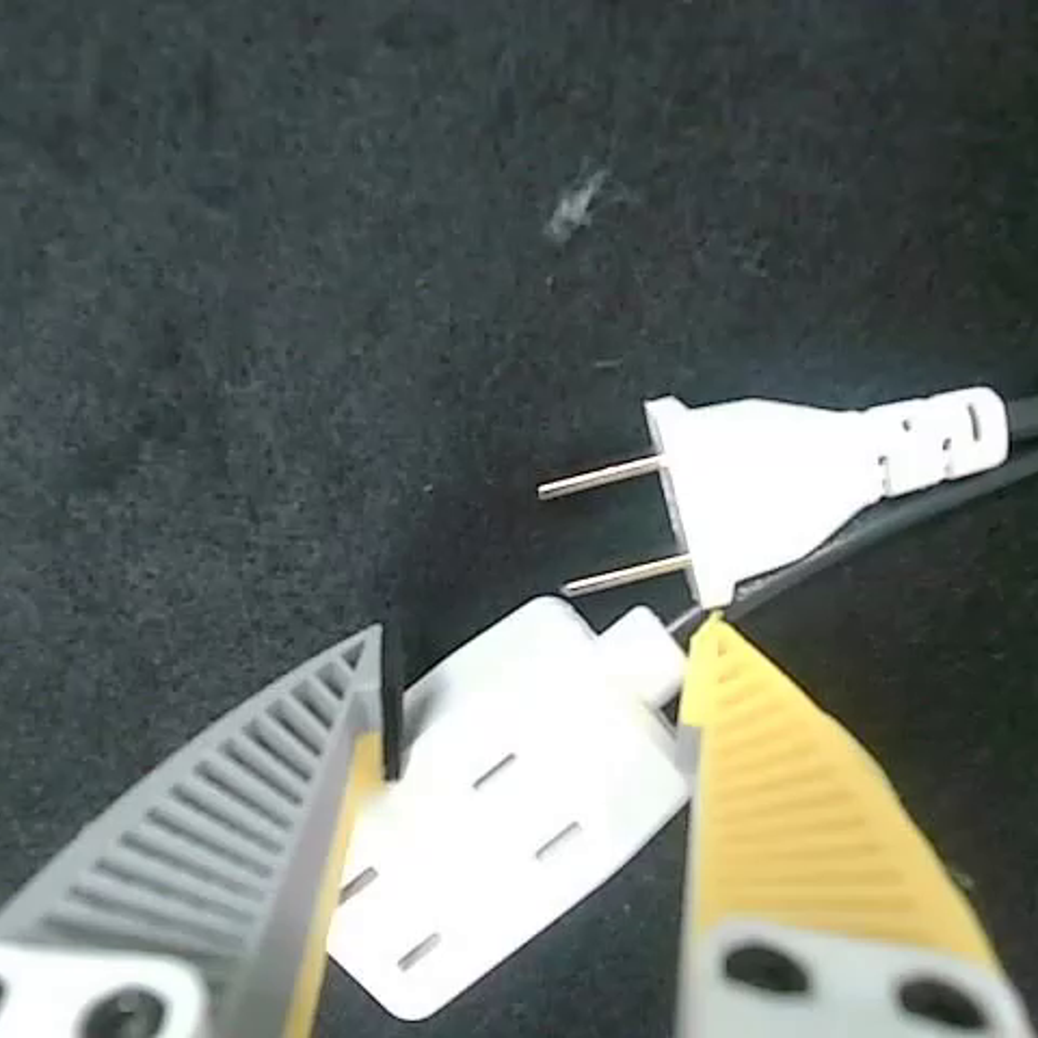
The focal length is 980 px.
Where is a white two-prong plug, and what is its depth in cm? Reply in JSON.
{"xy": [766, 476], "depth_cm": 11.1}
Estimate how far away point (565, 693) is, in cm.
11.6
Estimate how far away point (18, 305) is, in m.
0.122
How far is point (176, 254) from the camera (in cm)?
12.0
